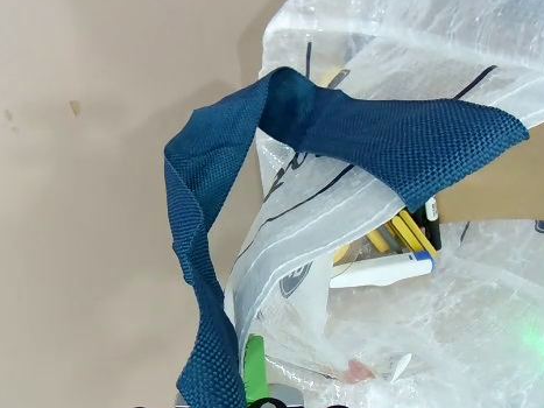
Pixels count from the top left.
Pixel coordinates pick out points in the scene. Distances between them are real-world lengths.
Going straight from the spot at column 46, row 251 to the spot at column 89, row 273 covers 4.4 centimeters.
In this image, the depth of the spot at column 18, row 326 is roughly 32.6 centimeters.
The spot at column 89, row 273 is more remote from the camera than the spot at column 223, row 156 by 20.7 centimeters.
